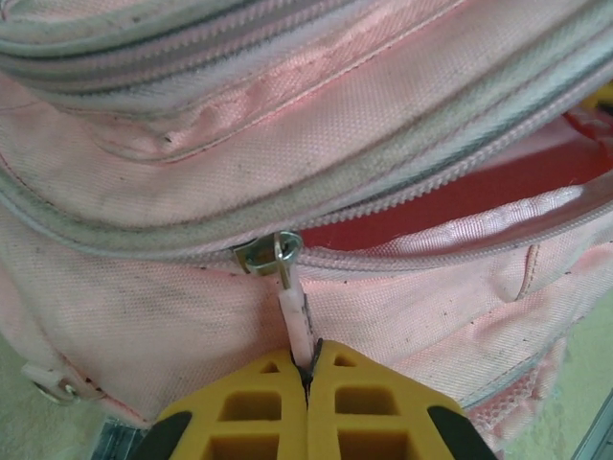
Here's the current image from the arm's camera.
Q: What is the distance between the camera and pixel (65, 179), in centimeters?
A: From the viewpoint of this photo, pixel (65, 179) is 8.2 cm away.
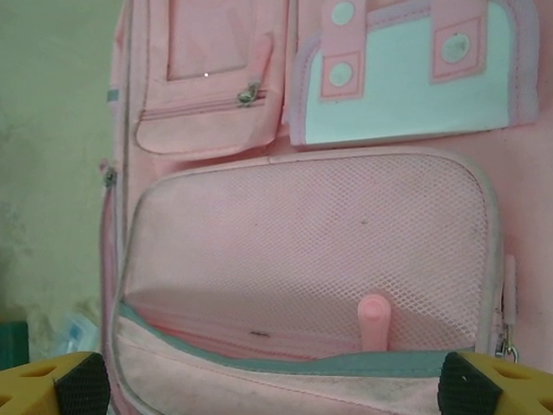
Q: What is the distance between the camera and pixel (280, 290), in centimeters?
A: From the viewpoint of this photo, pixel (280, 290) is 21.3 cm away.
